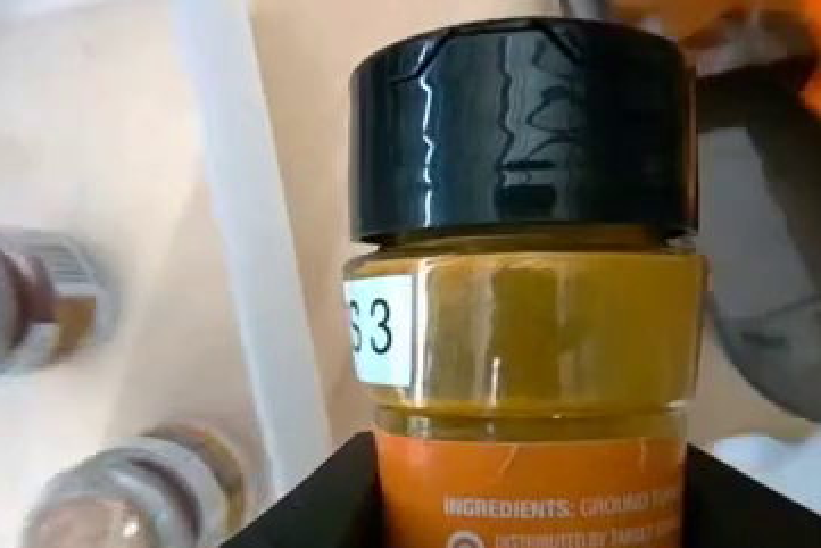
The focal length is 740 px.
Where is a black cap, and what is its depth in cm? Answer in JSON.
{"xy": [526, 137], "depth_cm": 7.7}
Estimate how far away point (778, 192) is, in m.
0.196
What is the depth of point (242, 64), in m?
0.214
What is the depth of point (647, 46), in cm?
7.9
